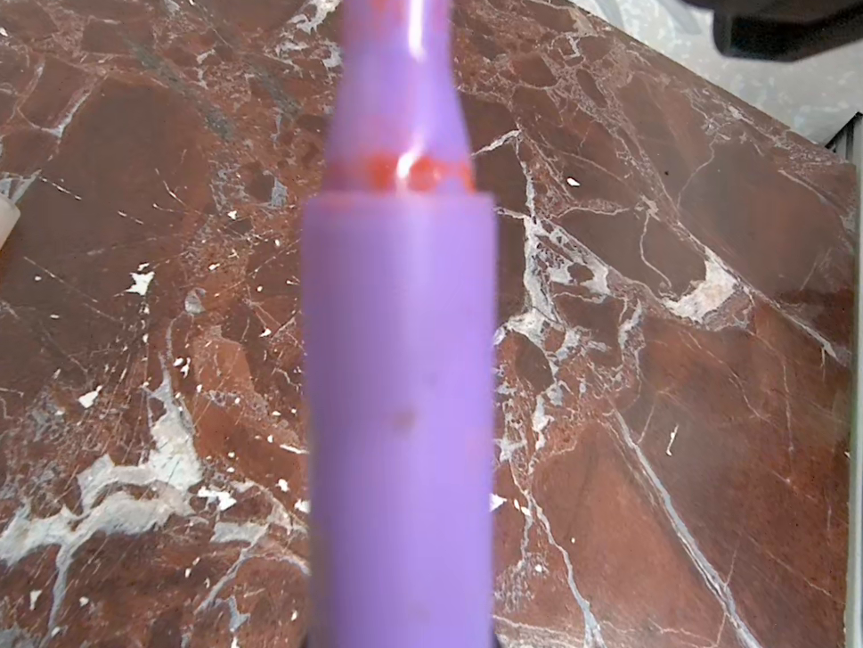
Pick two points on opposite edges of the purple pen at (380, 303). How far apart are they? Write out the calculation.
True span ≈ 1.4 cm
Opposite edges: (303, 303), (494, 303)
Apparent span = 494 - 303 = 191 px
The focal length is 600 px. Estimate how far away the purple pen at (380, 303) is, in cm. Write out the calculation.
Depth = focal length × true span / apparent span = 600 × 1.4 / 191 = 4.4 cm
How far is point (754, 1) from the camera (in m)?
0.07
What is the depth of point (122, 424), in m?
0.21
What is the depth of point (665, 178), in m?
0.38
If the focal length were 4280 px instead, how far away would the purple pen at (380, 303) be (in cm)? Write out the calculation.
Depth = focal length × true span / apparent span = 4280 × 1.4 / 191 = 31.4 cm
